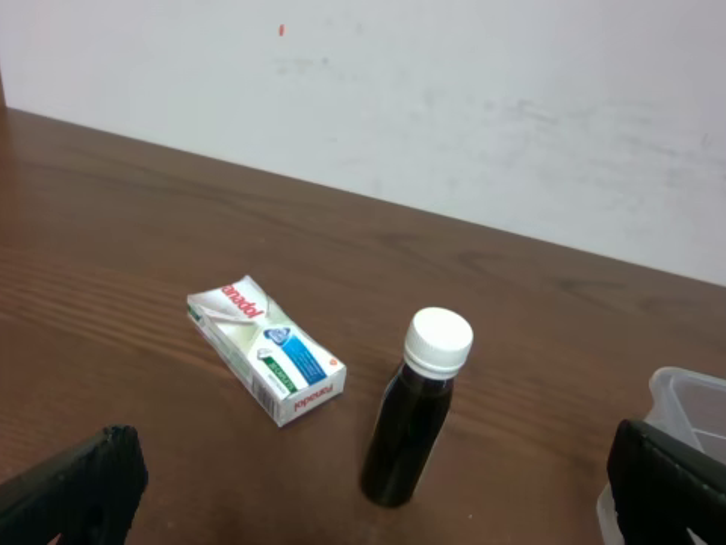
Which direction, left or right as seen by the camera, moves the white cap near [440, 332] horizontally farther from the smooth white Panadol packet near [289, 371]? right
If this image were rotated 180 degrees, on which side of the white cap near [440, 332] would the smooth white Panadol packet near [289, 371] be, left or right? right
